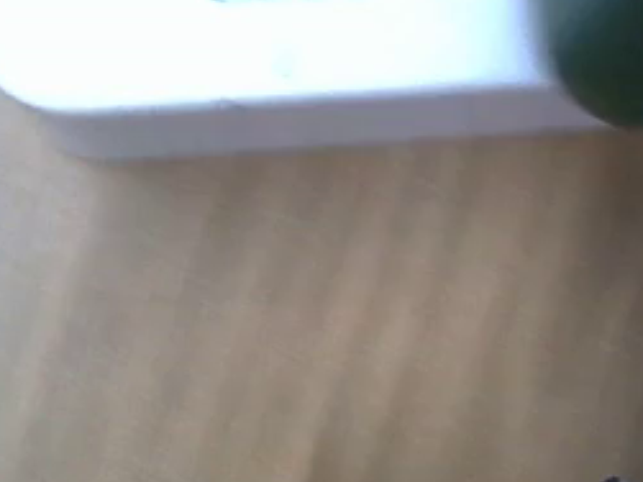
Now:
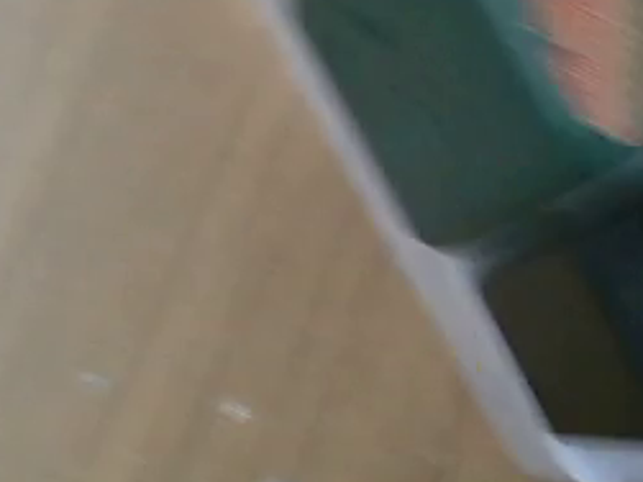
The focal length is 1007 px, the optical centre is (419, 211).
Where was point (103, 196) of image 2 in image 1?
out of view
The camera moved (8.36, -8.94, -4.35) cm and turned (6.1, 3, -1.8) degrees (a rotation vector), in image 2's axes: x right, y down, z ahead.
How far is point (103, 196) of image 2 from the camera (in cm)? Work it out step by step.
Match in image 1: out of view, so can't triangulate
Depth ≈ 19.5 cm
